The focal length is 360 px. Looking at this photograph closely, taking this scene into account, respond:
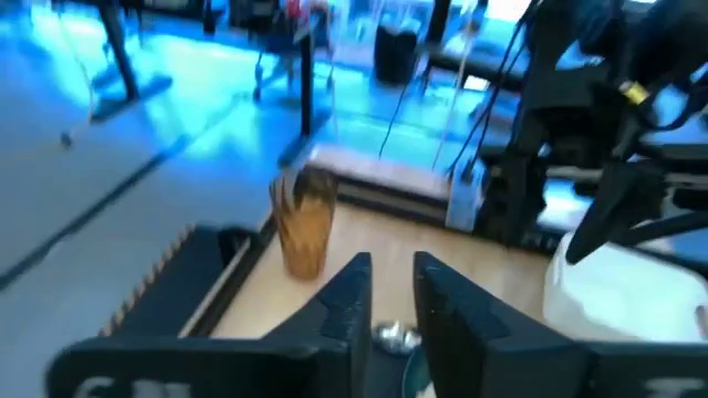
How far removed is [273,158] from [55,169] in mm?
1202

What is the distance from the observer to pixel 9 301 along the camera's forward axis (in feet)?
4.554

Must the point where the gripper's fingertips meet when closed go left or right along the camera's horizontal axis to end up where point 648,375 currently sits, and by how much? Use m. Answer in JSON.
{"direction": "right", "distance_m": 0.019}

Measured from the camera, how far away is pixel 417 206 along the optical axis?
68.0 cm

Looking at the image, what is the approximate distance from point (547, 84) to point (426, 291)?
11.08 inches

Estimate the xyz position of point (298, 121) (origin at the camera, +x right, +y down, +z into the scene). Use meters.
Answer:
(-0.436, -0.602, 2.642)

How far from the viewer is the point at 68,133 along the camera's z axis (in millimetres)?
2269

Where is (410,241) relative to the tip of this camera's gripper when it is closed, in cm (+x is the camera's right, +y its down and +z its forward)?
(8.4, 4.9, 51.8)

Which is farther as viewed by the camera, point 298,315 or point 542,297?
point 542,297

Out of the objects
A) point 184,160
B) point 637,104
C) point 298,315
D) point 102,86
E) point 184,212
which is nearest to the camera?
point 298,315

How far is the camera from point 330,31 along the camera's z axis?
2139 millimetres

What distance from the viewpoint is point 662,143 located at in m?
0.259

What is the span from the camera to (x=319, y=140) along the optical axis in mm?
2426

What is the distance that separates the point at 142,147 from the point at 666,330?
8.362ft

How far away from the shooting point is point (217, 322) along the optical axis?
0.482m

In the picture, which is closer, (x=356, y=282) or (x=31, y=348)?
(x=356, y=282)

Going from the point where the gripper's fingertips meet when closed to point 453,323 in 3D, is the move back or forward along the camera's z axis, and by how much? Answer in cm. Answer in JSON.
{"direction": "back", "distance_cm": 3.7}

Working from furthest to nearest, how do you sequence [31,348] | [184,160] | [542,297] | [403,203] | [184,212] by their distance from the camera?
[184,160]
[184,212]
[31,348]
[403,203]
[542,297]

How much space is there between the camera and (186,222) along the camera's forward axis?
70.49 inches

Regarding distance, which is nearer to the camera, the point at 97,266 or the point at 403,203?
the point at 403,203

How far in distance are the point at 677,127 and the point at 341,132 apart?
2339 millimetres

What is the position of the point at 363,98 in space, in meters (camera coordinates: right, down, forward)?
(0.050, -0.856, 2.958)

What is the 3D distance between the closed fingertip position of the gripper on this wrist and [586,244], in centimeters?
22.1

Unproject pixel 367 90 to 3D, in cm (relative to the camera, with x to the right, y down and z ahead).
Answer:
(9.1, -97.3, 309.5)

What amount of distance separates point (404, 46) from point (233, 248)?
104.48 inches

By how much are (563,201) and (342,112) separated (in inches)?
88.19

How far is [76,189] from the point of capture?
1895 mm
